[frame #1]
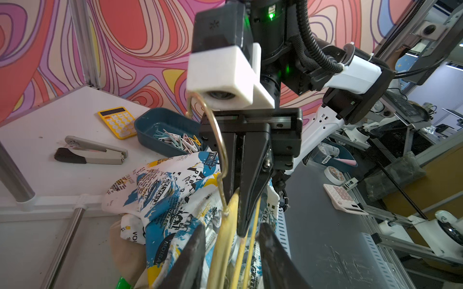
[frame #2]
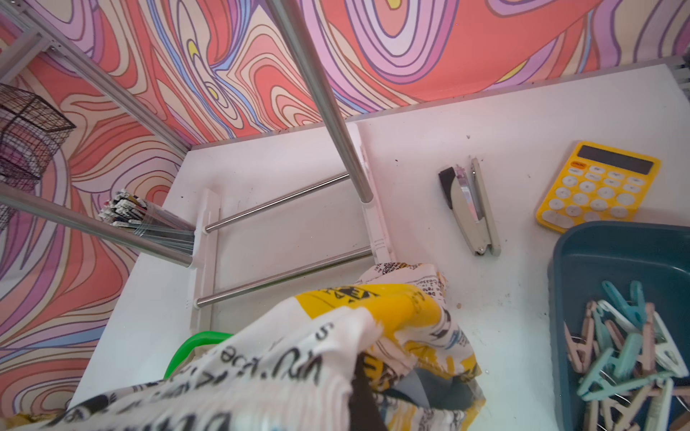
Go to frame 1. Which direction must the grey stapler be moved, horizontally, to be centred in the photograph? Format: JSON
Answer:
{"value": "right"}
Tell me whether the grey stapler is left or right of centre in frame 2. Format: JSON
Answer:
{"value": "right"}
